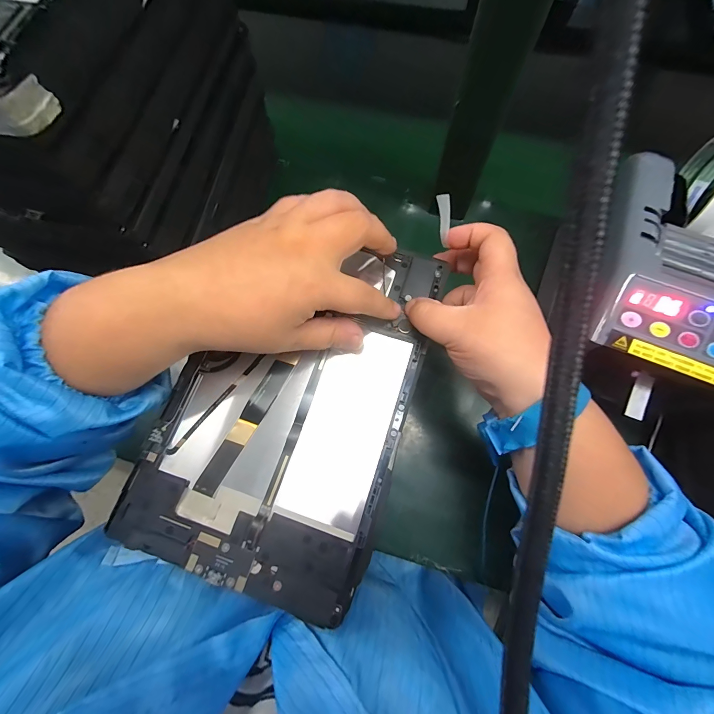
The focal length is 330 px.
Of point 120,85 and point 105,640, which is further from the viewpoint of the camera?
point 120,85

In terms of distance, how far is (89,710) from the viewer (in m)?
0.12

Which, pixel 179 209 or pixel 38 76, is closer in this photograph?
pixel 38 76

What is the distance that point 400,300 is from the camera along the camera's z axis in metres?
0.24

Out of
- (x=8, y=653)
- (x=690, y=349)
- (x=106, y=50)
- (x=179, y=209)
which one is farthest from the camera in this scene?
(x=179, y=209)

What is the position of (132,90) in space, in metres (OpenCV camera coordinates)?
(-0.131, -0.155, 0.193)

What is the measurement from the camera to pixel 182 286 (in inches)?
6.56

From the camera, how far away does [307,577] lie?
18.4 centimetres

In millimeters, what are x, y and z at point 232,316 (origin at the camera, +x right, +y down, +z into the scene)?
(-63, -20, 168)

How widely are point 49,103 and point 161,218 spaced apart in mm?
86

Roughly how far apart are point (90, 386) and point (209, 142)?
0.21m

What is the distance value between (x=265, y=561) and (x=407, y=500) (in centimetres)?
14.5

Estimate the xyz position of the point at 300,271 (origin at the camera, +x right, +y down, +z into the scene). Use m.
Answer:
(-0.029, -0.044, 0.172)

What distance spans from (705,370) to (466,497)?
192 mm

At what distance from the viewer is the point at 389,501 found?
29.1cm

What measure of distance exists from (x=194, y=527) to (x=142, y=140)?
238mm

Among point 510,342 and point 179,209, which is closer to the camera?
point 510,342

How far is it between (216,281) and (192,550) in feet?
0.50

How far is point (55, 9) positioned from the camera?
0.478ft

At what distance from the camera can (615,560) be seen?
6.61 inches

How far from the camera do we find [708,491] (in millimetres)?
250

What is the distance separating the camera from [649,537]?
170 mm

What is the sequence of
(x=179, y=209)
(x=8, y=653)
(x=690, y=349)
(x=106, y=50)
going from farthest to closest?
(x=179, y=209)
(x=690, y=349)
(x=106, y=50)
(x=8, y=653)
